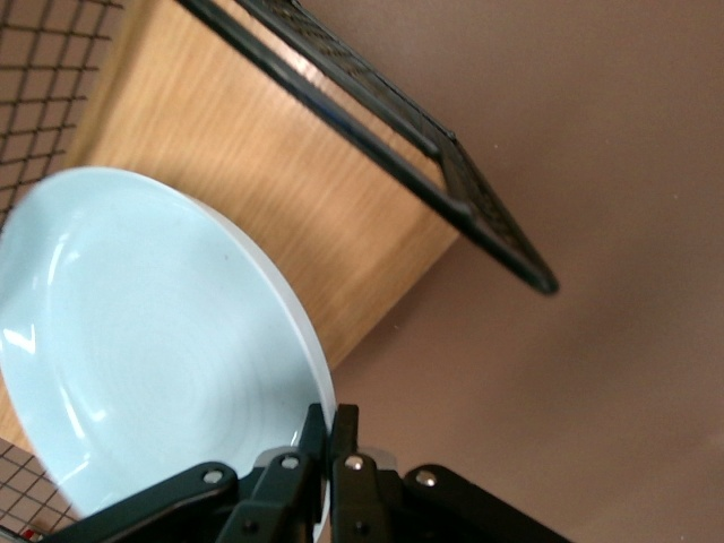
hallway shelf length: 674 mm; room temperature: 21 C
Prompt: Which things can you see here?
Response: A plate, a black wire rack, a wooden board, and black gripper jaws.

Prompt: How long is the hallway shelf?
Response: 674 mm

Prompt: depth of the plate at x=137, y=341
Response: 19.1 cm.

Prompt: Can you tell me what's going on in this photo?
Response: A black gripper is at the rim of a shiny pale plate, with a wooden board and black wire mesh behind it, above a plain brown surface.

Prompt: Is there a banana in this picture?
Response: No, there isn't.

